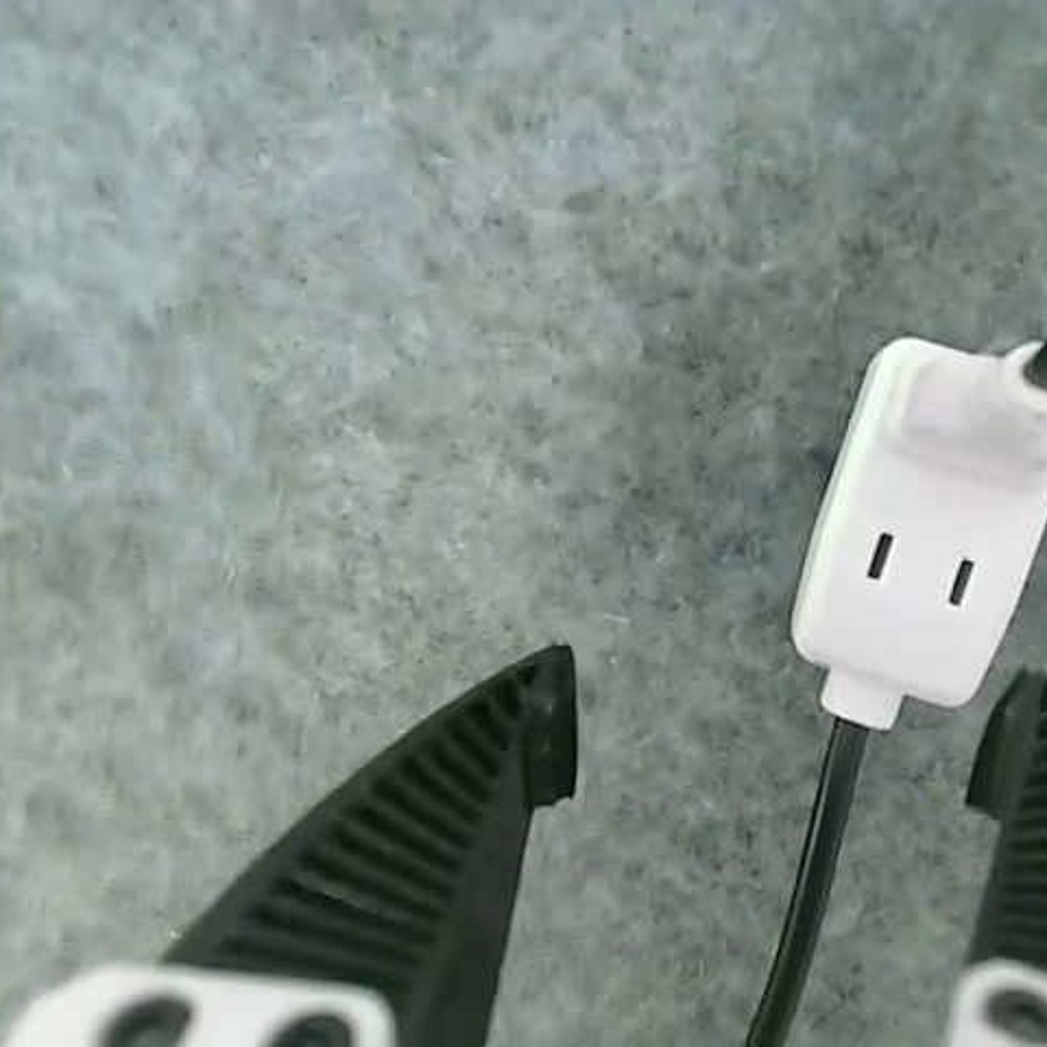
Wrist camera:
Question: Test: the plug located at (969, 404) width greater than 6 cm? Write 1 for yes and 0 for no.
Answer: 0

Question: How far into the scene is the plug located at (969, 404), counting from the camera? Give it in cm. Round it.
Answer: 12 cm.

